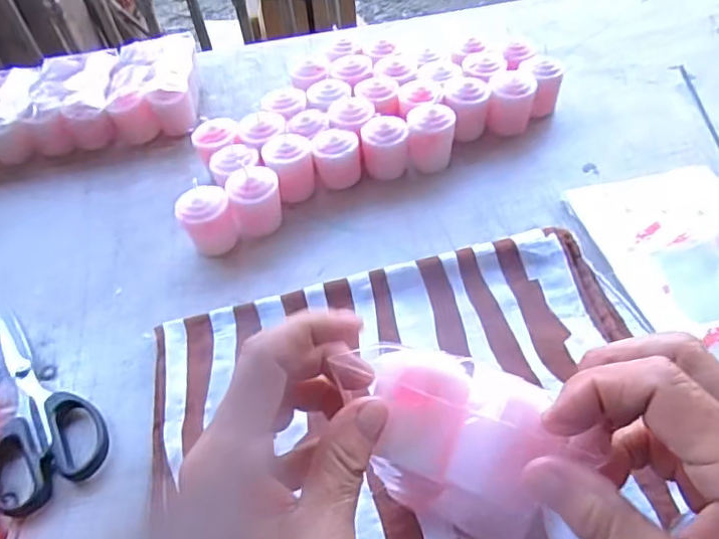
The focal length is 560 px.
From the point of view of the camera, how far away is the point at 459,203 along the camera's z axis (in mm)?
417

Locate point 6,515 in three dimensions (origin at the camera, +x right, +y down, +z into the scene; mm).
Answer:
(-185, 129, 293)

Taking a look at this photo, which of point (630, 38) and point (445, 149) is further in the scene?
point (630, 38)

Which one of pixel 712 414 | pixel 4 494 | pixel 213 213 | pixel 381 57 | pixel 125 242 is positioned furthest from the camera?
pixel 381 57

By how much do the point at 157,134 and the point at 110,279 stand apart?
15.8cm

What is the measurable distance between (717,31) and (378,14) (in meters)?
1.551

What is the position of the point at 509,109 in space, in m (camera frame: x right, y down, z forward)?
(0.119, -0.127, 0.444)

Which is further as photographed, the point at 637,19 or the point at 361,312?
the point at 637,19

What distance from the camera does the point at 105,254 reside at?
41.6 cm

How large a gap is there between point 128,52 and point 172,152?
4.41 inches

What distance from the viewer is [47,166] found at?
1.569 ft

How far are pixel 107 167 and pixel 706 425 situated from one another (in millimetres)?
464

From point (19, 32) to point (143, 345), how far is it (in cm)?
98.4

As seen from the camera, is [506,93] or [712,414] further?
[506,93]

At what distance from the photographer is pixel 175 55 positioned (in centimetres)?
49.7

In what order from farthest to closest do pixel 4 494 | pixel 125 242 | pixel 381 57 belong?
pixel 381 57 → pixel 125 242 → pixel 4 494

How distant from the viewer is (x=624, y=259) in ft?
1.207

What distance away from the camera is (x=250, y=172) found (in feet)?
1.251

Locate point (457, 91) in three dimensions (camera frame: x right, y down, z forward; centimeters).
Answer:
(7.7, -14.0, 44.1)

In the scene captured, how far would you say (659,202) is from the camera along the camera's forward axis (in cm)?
39.1

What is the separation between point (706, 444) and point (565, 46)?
0.481 m

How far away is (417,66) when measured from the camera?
18.52 inches

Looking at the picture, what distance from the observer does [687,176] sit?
0.411 metres
